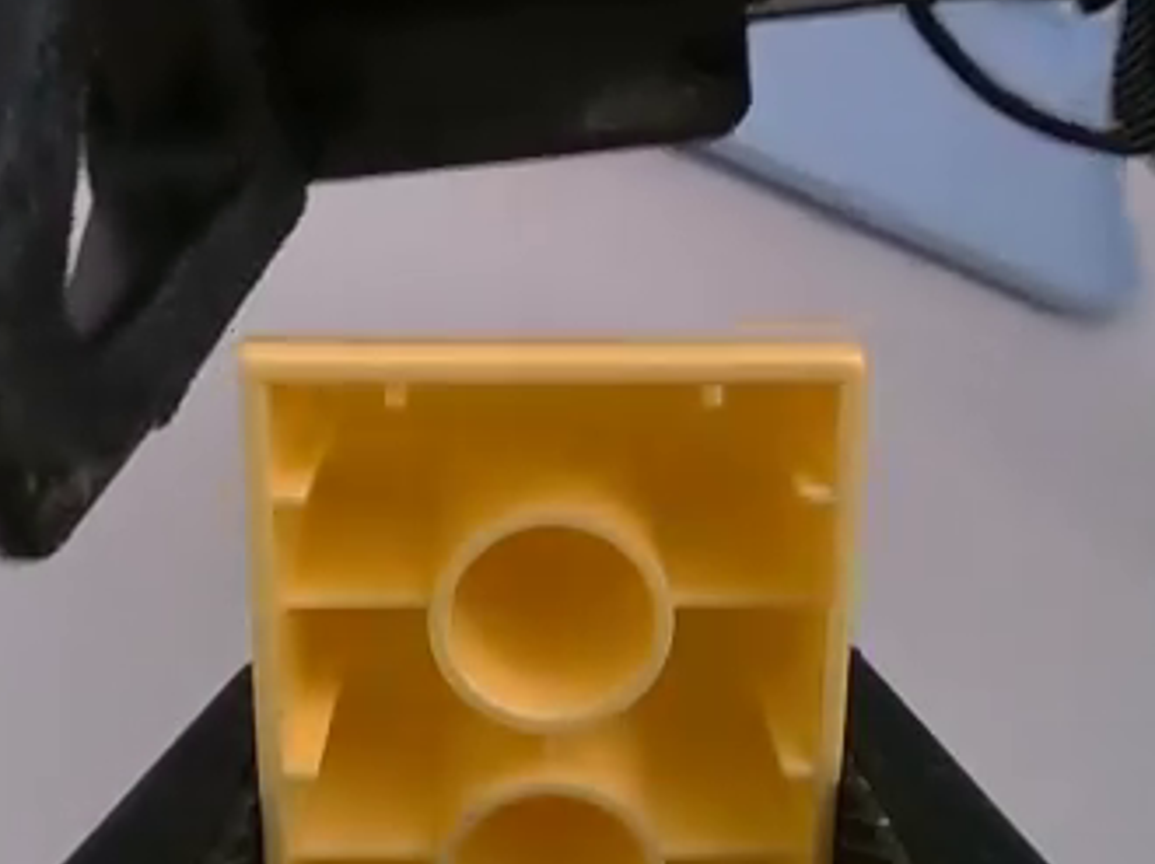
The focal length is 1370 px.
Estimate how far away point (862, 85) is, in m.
0.590
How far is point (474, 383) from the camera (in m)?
0.077
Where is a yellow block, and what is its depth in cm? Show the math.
Location: (558, 746)
Edge pixels: (257, 697), (845, 697)
Size in pixels = 845 - 257 = 588 px
Real size ≈ 3.3 cm
Depth = focal length * real size / size in pixels = 1370 * 3.3 / 588 = 7.7 cm
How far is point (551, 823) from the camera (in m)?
0.082
